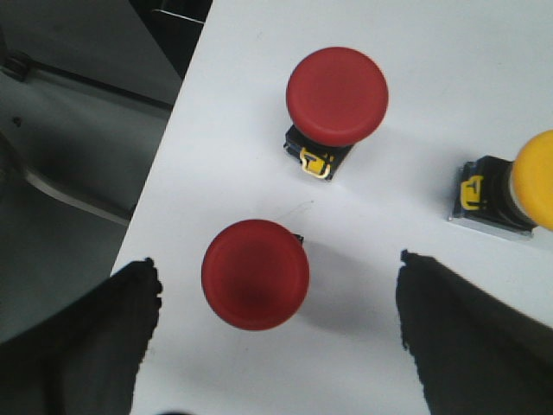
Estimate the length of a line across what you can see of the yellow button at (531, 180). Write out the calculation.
Actual span: about 2.9 cm
Opposite edges: (531, 139), (531, 219)
Apparent span = 219 - 139 = 80 px
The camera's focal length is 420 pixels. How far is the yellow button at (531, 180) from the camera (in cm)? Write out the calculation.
Depth = focal length * actual span / apparent span = 420 * 2.9 / 80 = 15.2 cm
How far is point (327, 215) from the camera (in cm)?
22.7
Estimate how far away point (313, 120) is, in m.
0.157
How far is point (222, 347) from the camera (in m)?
0.218
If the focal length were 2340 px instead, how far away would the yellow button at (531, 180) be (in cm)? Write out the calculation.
Depth = focal length * actual span / apparent span = 2340 * 2.9 / 80 = 84.8 cm
